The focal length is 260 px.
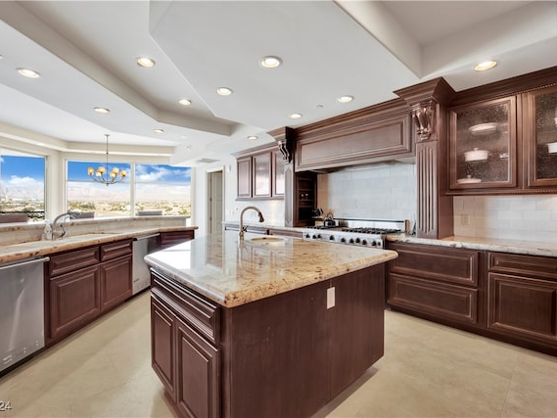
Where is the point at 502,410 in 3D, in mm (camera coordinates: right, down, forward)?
(1340, 1210, 1635)

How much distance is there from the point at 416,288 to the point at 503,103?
1.97m

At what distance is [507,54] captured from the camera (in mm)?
2097

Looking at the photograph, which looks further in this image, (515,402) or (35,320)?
(35,320)

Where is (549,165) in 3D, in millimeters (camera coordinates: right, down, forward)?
(2314, -368, 2348)

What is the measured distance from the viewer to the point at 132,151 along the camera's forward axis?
24.0 ft

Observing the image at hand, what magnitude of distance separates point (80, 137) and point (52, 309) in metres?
5.93

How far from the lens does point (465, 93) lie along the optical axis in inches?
108

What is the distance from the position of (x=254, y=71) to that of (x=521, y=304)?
9.95 ft

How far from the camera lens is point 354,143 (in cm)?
344

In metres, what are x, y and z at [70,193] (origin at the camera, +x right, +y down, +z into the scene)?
(-5.95, -0.45, 7.33)

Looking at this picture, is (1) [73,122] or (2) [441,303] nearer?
(2) [441,303]

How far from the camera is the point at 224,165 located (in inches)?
257

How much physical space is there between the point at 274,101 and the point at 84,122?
14.9ft

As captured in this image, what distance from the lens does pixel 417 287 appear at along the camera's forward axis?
113 inches

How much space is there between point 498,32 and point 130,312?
4362 mm

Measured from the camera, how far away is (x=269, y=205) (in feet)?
17.7

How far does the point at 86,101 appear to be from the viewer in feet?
9.94

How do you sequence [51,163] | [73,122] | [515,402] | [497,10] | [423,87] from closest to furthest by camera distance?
1. [515,402]
2. [497,10]
3. [423,87]
4. [73,122]
5. [51,163]

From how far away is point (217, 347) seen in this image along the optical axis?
110 cm

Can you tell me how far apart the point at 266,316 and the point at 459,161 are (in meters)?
2.68

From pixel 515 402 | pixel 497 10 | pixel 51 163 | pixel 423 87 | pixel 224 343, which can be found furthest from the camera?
pixel 51 163
